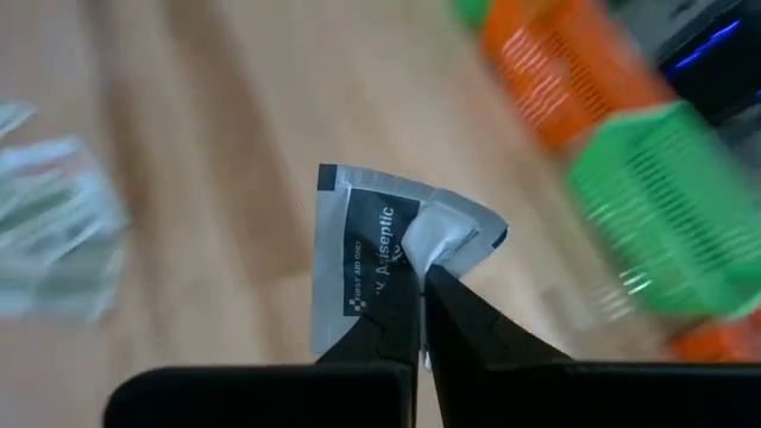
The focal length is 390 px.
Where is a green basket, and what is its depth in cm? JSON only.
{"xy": [667, 201], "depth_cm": 33.8}
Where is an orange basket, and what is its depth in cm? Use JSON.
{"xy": [574, 71], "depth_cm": 37.9}
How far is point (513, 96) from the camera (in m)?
0.340
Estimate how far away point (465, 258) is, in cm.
10.8
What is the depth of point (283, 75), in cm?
26.8
